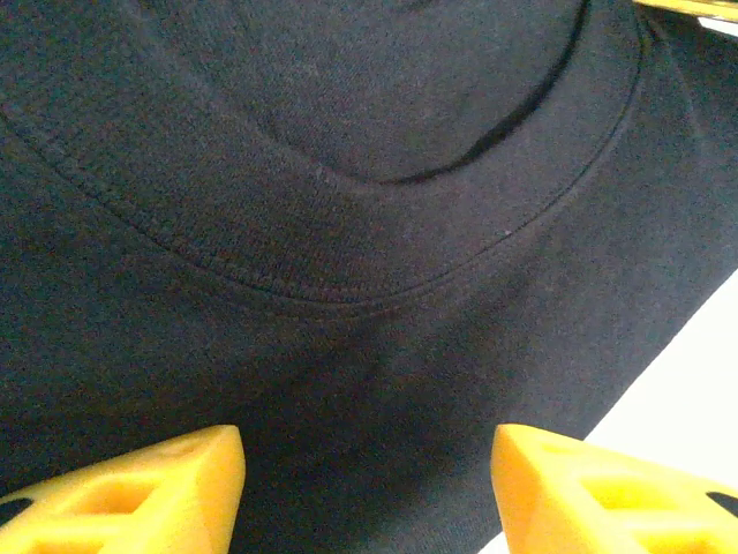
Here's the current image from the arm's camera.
the point at (x=614, y=431) depth value (metres) = 0.20
3D dist the point at (x=614, y=431) to the point at (x=142, y=470) (metres) = 0.20
est. distance the point at (x=217, y=426) to the point at (x=608, y=435) (metres) = 0.18
the point at (x=195, y=434) camera distance (metres) = 0.08
camera depth of the point at (x=217, y=426) (metres) = 0.09
